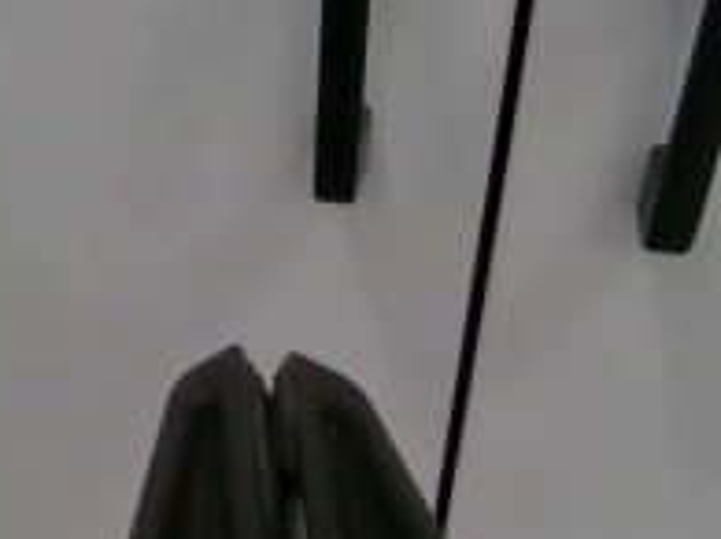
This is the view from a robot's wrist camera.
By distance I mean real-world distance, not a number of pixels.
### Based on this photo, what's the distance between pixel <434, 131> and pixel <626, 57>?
4.5 cm

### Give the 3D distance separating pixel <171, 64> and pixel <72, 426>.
12.4 cm

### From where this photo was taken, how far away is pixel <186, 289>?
33.3 cm

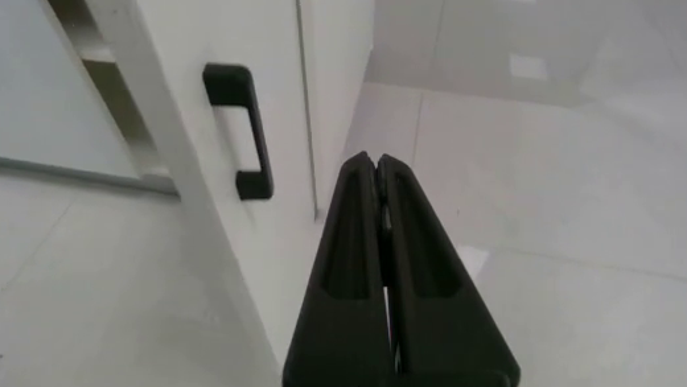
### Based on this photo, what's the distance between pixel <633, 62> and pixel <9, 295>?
152.9 cm

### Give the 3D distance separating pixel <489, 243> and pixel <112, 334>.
73.0 cm

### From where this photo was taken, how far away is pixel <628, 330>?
75.4 cm

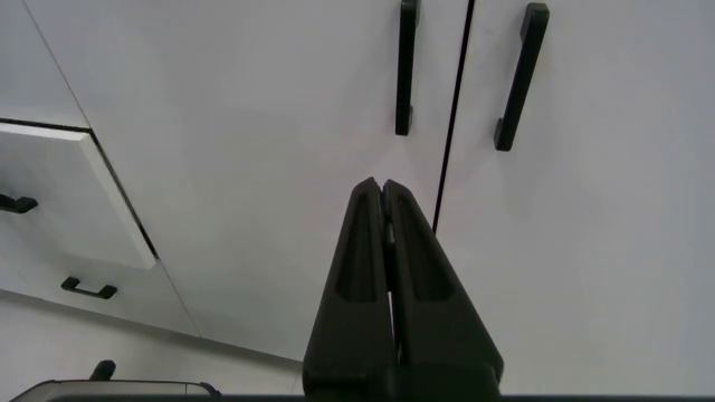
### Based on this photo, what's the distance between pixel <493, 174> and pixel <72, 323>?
92.0 cm

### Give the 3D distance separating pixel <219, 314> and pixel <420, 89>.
47.8 cm

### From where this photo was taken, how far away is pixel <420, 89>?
27.7 cm

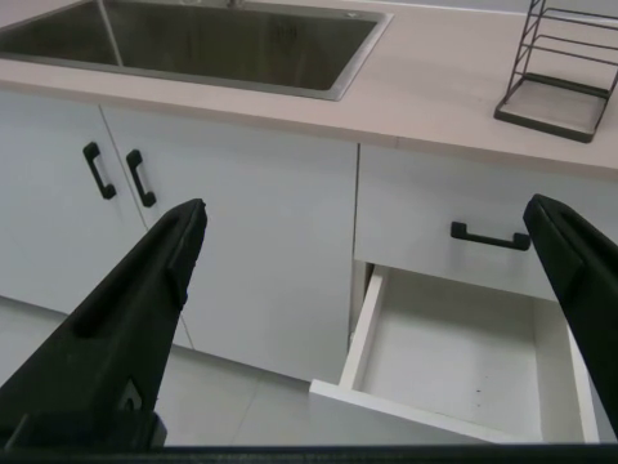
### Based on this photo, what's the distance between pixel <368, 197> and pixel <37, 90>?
48.5 cm

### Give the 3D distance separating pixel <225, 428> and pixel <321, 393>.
56.7 cm

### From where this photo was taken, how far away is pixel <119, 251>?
84.3 cm

